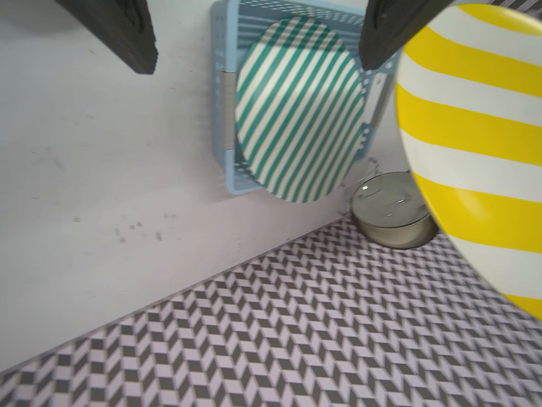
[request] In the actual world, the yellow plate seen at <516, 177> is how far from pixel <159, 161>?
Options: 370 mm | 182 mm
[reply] 370 mm
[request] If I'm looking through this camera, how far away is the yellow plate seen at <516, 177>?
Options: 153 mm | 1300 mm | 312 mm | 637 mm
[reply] 153 mm
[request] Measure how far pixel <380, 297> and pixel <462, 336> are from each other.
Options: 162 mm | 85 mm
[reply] 162 mm
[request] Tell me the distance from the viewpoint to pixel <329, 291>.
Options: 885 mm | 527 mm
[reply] 527 mm
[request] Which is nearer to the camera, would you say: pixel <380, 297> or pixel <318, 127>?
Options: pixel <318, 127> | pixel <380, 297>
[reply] pixel <318, 127>
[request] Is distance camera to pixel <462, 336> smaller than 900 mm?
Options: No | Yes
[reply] Yes
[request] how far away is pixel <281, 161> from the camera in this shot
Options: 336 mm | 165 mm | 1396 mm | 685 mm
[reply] 336 mm
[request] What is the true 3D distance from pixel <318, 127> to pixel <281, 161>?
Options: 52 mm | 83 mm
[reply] 83 mm
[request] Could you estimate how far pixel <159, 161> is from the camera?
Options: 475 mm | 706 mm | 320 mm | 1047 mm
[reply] 320 mm
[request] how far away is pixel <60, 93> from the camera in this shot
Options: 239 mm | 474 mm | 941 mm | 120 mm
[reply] 239 mm
